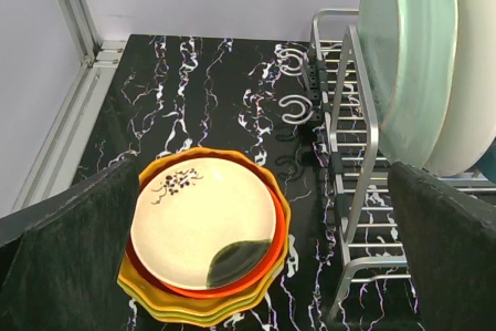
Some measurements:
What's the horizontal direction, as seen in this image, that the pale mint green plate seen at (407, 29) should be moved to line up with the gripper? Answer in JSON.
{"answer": "left"}

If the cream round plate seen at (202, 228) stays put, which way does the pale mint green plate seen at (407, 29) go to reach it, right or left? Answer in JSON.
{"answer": "left"}

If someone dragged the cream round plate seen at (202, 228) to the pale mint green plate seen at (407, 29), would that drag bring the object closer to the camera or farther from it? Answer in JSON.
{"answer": "closer"}

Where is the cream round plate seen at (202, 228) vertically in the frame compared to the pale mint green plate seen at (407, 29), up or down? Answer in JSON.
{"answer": "down"}

